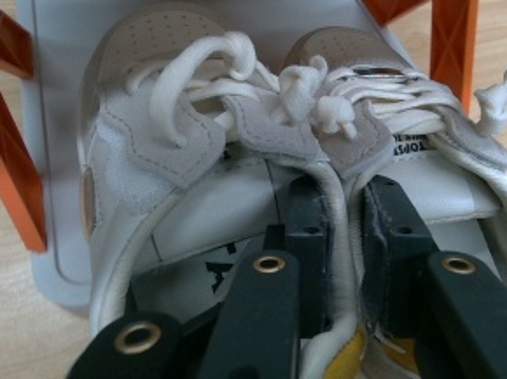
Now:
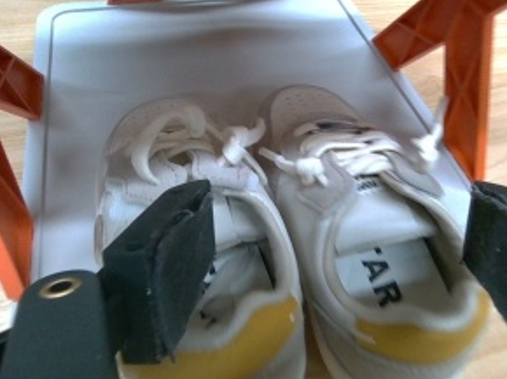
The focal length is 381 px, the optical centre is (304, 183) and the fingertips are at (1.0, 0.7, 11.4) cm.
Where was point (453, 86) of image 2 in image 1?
[440, 41]
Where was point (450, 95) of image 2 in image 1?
[436, 50]
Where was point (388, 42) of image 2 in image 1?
out of view
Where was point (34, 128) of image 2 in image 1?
[28, 87]
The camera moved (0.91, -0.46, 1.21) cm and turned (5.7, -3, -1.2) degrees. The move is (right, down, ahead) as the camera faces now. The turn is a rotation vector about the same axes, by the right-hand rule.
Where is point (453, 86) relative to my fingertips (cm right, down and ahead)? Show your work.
Match in image 1: (440, 41)
Lens distortion: small
Corrected for the turn = (440, 41) rotated by (-5.7, 3, 1.2) degrees = (461, 83)
Parallax in x = 461 - 453 = 8 px, too small to triangulate
Depth by eye ≈ 22.0 cm
Right of the camera = (x - centre x) * depth / focal length = (453 - 304) * 22.0 / 381 = 8.6 cm
Down from the camera = (y - centre y) * depth / focal length = (86 - 183) * 22.0 / 381 = -5.6 cm
Offset = (right, down, depth) - fingertips = (8.6, -5.6, 22.0) - (1.0, 0.7, 11.4) = (7.6, -6.3, 10.6) cm
Between the fingers? no
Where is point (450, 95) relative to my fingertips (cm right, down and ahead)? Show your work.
Match in image 1: (436, 50)
Lens distortion: small
Corrected for the turn = (436, 50) rotated by (-5.7, 3, 1.2) degrees = (457, 92)
Parallax in x = 457 - 450 = 7 px, too small to triangulate
Depth by eye ≈ 22.5 cm
Right of the camera = (x - centre x) * depth / focal length = (450 - 304) * 22.5 / 381 = 8.6 cm
Down from the camera = (y - centre y) * depth / focal length = (95 - 183) * 22.5 / 381 = -5.2 cm
Offset = (right, down, depth) - fingertips = (8.6, -5.2, 22.5) - (1.0, 0.7, 11.4) = (7.6, -5.9, 11.1) cm
Between the fingers? no
